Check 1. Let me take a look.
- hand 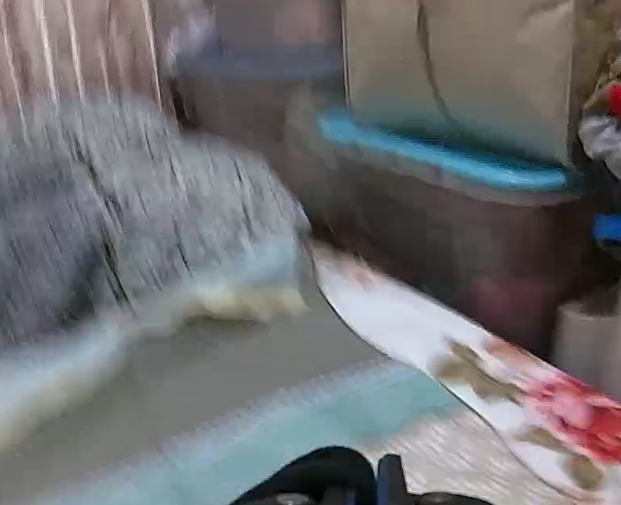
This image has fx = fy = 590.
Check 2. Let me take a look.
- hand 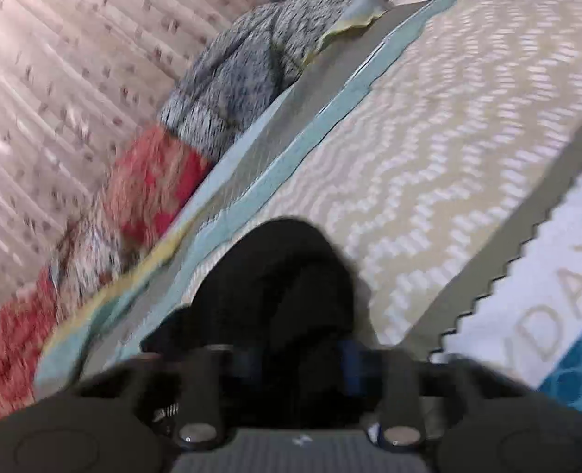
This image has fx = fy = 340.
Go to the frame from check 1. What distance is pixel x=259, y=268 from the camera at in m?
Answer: Depth: 0.613 m.
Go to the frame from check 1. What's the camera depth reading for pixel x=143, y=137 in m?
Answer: It's roughly 0.708 m from the lens.
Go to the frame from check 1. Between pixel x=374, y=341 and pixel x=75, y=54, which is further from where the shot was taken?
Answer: The more distant is pixel x=75, y=54.
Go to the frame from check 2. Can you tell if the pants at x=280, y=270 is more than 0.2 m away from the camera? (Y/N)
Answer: N
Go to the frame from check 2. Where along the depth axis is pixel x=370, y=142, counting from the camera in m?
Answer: 0.250 m, roughly.
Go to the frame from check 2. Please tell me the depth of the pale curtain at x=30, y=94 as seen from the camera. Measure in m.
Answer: Looks like 1.009 m.
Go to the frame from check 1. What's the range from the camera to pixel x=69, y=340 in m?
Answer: Roughly 0.559 m from the viewpoint.
